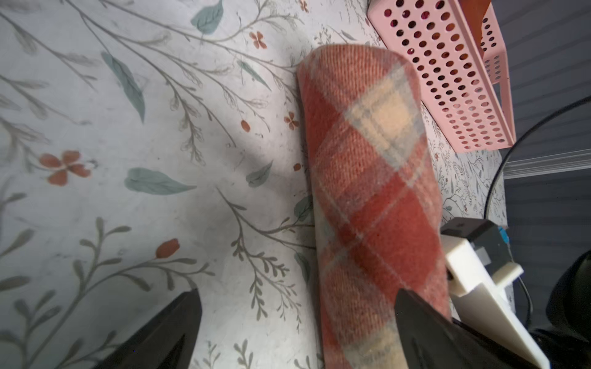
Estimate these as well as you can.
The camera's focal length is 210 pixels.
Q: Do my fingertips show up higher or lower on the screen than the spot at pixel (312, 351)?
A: higher
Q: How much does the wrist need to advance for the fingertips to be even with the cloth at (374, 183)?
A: 4.4 centimetres
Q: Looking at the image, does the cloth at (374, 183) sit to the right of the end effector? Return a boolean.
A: true
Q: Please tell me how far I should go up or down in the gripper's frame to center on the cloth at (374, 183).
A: 3.4 centimetres up
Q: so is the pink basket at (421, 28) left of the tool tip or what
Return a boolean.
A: false
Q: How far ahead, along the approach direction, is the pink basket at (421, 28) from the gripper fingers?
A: 24.4 centimetres
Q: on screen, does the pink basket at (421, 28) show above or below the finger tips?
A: above
